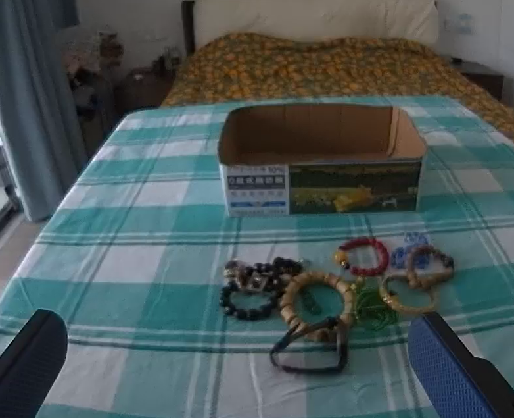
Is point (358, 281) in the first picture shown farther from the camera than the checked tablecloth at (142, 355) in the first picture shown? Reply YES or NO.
YES

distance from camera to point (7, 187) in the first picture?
approx. 193.8 centimetres

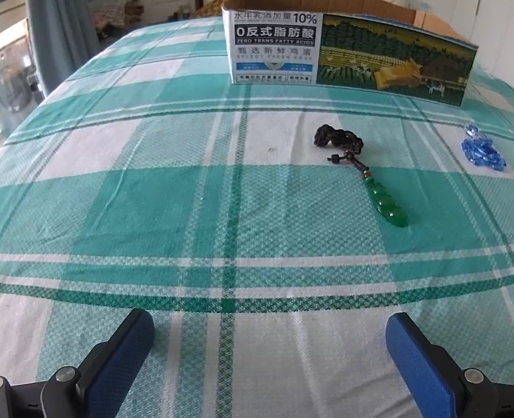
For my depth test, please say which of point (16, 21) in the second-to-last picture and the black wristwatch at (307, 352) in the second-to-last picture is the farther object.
point (16, 21) in the second-to-last picture

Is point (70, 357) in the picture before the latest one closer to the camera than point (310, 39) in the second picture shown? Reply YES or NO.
NO

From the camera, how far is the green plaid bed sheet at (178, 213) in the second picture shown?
approx. 15.5 centimetres

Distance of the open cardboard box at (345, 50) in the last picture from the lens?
approx. 24.4 centimetres

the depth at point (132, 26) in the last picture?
approx. 187.3 centimetres

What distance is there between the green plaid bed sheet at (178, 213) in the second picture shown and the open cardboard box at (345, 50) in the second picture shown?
approx. 22.3 centimetres

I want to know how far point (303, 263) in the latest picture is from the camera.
approx. 13.2 centimetres

